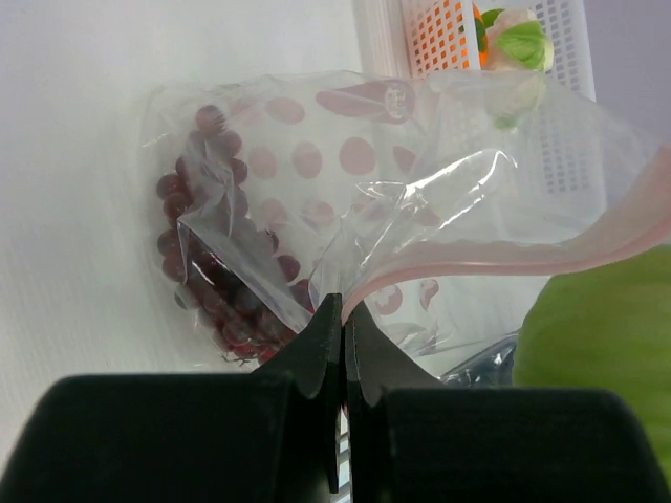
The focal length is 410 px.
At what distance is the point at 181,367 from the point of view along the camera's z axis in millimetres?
291

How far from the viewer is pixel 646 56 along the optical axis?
56.2cm

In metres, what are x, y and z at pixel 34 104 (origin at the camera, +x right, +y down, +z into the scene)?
(-0.186, -0.090, 0.245)

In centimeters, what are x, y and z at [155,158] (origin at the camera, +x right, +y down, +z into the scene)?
(-13.1, -6.6, 28.7)

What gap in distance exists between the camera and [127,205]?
27.5 centimetres

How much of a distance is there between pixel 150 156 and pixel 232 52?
112 millimetres

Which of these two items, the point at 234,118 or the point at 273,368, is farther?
the point at 234,118

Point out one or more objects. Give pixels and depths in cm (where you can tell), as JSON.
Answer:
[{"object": "grapes", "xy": [209, 272], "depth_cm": 29.2}, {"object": "bag", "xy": [316, 157]}]

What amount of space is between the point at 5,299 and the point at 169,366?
0.10 m

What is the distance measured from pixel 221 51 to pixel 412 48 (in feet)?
0.73

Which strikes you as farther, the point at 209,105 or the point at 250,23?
the point at 250,23

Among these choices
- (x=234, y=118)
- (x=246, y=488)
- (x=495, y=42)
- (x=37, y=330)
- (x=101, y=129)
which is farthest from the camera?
(x=495, y=42)

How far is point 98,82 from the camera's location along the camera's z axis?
0.27 m

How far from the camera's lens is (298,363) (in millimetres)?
86

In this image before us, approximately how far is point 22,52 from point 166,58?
85 mm

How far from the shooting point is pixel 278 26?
0.35 metres

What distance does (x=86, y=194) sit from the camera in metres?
0.26

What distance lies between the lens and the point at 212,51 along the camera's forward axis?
0.32m
